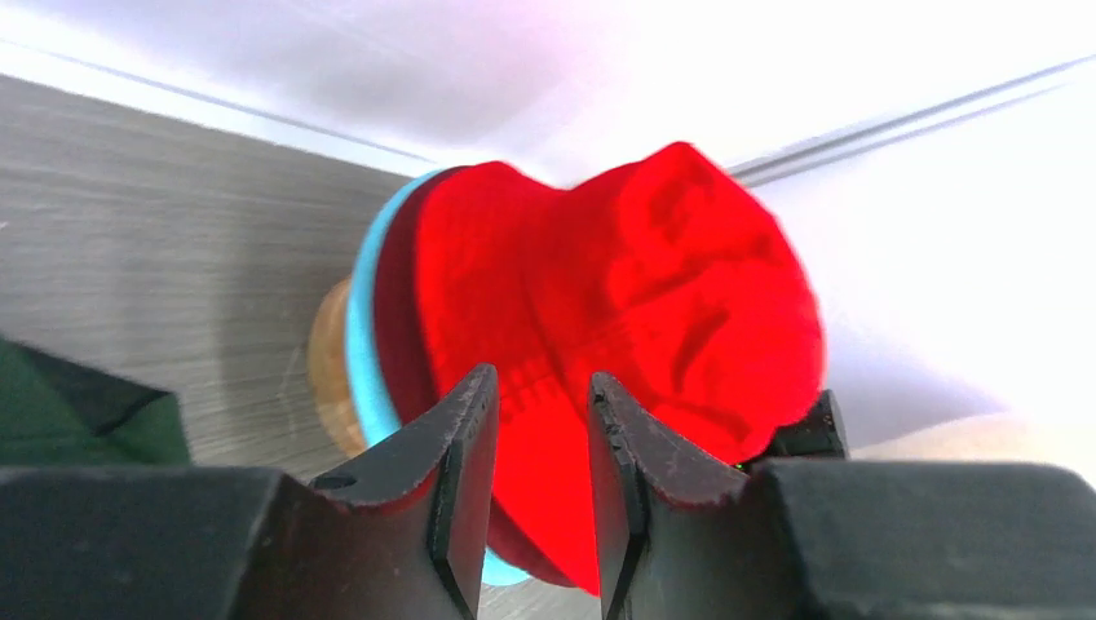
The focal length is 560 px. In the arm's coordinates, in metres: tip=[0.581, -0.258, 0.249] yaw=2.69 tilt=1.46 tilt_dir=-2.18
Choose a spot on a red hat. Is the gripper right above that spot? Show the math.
Red hat: at (621, 297)
Spot straight below the gripper: (155, 483)
Gap right in the image: about 0.062 m
Gap up in the image: about 0.058 m
Image right, in the arm's axes = (cos(yaw), sin(yaw)) = (cos(2.69), sin(2.69)) = (-0.900, 0.436)
Image up, in the arm's axes = (-sin(yaw), cos(yaw)) = (-0.436, -0.900)
Move = gap right * image right + gap up * image up = 0.062 * (-0.900, 0.436) + 0.058 * (-0.436, -0.900) = (-0.081, -0.025) m
New position = tip + move = (0.581, -0.258) + (-0.081, -0.025) = (0.500, -0.283) m
Length of the move = sqrt((-0.081)^2 + (-0.025)^2) = 0.085 m
Lined up (within 0.02 m)? 0.085 >= 0.02, so no
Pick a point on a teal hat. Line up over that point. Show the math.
Teal hat: at (366, 336)
Spot straight below the gripper: (155, 483)
Gap right in the image: about 0.027 m
Gap up in the image: about 0.057 m
Image right, in the arm's axes = (cos(yaw), sin(yaw)) = (cos(2.69), sin(2.69)) = (-0.900, 0.436)
Image up, in the arm's axes = (-sin(yaw), cos(yaw)) = (-0.436, -0.900)
Move = gap right * image right + gap up * image up = 0.027 * (-0.900, 0.436) + 0.057 * (-0.436, -0.900) = (-0.049, -0.040) m
New position = tip + move = (0.581, -0.258) + (-0.049, -0.040) = (0.532, -0.298) m
Length of the move = sqrt((-0.049)^2 + (-0.040)^2) = 0.063 m
Lined up before the move (within 0.02 m)? 0.063 >= 0.02, so no
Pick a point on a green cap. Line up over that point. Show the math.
Green cap: at (78, 413)
Spot straight below the gripper: (155, 483)
Gap right in the image: about -0.057 m
Gap up in the image: about 0.003 m
Image right, in the arm's axes = (cos(yaw), sin(yaw)) = (cos(2.69), sin(2.69)) = (-0.900, 0.436)
Image up, in the arm's axes = (-sin(yaw), cos(yaw)) = (-0.436, -0.900)
Move = gap right * image right + gap up * image up = -0.057 * (-0.900, 0.436) + 0.003 * (-0.436, -0.900) = (0.050, -0.028) m
New position = tip + move = (0.581, -0.258) + (0.050, -0.028) = (0.631, -0.286) m
Length of the move = sqrt(0.050^2 + (-0.028)^2) = 0.057 m
Lined up before the move (within 0.02 m)? 0.057 >= 0.02, so no
